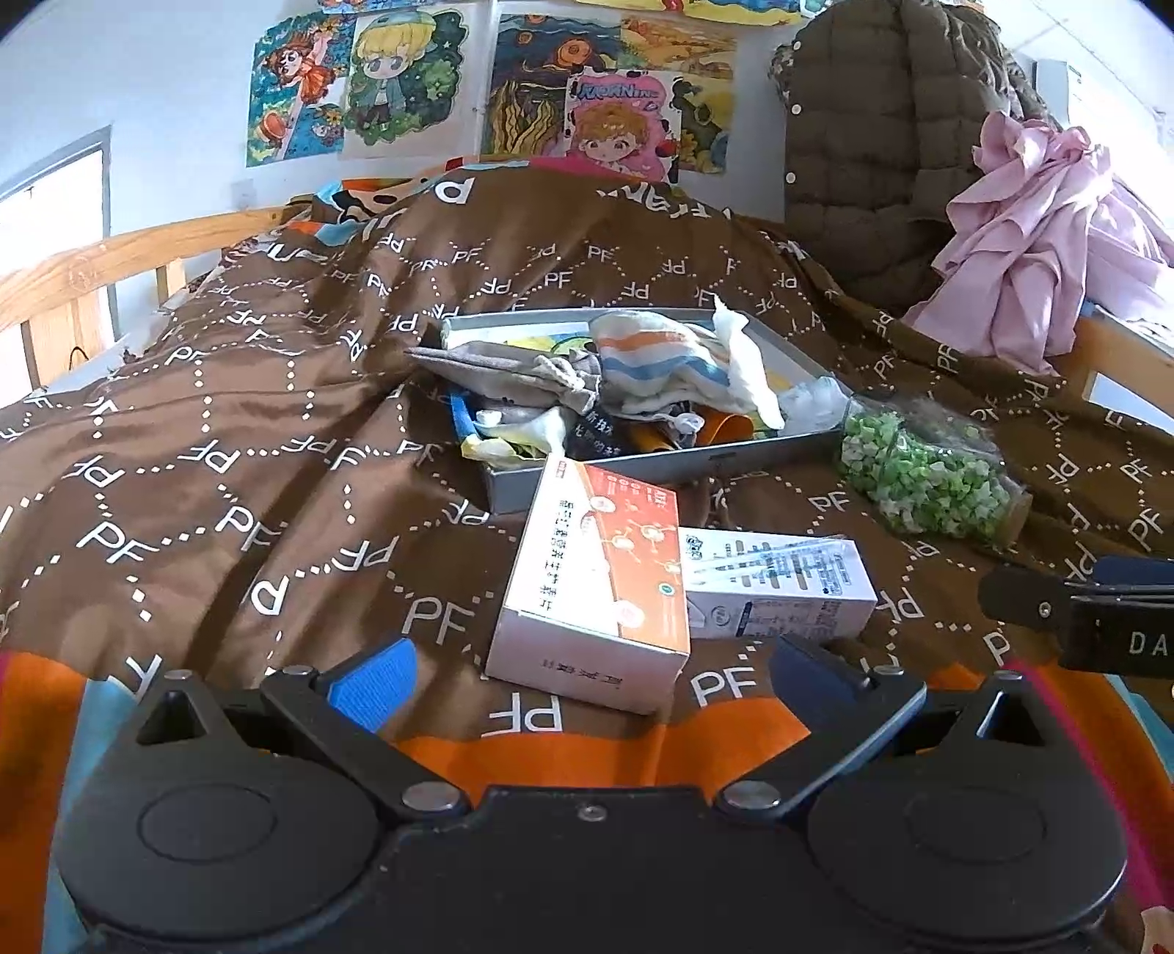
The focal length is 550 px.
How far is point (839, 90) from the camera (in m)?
0.651
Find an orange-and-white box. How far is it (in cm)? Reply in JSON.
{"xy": [593, 624], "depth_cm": 20.9}
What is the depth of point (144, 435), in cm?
22.9
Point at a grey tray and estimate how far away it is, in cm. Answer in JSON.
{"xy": [511, 488], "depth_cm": 33.4}
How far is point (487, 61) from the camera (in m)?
0.848
